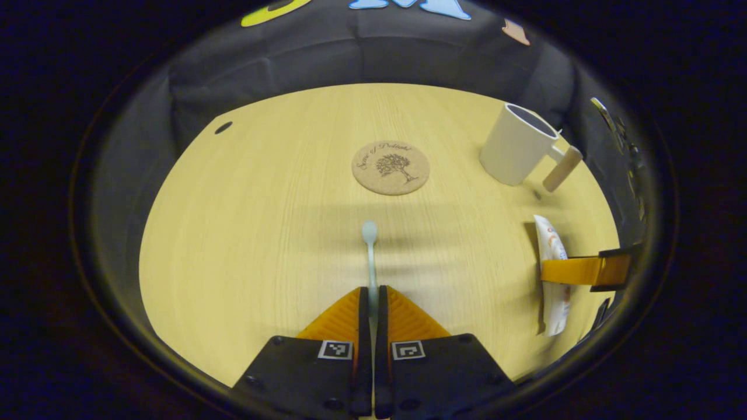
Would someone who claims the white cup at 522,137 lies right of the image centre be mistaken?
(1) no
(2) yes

1

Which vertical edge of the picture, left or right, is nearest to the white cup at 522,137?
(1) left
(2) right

2

